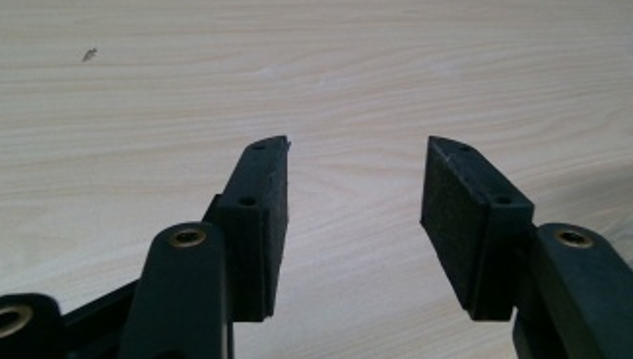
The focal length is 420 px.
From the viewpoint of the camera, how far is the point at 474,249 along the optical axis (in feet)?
0.267

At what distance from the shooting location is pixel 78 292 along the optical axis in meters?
0.182

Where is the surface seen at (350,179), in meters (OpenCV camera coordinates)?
(0.020, 0.000, 0.250)

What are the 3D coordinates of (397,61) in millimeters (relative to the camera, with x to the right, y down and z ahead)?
(66, -97, 343)

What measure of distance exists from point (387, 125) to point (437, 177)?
0.628 feet

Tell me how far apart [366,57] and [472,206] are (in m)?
0.277

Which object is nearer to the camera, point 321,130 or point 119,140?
point 119,140

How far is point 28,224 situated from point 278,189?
159mm

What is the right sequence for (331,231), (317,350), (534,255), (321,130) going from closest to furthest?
(534,255) → (317,350) → (331,231) → (321,130)

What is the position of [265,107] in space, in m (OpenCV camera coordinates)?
(-0.034, -0.047, 0.278)

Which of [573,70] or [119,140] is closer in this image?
[119,140]

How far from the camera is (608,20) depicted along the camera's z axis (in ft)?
1.603

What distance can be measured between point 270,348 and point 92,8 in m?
0.281

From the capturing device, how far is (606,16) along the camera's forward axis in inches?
19.52

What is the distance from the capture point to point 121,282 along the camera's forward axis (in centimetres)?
18.8

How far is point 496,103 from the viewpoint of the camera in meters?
0.330

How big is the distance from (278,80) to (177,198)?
0.395ft

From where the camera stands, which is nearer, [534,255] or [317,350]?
[534,255]

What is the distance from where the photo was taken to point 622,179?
298 millimetres

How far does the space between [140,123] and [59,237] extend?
0.268ft

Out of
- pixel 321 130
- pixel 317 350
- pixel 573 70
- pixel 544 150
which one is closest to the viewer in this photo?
pixel 317 350

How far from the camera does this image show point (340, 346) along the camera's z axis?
0.187 meters

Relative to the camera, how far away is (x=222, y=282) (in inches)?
2.54
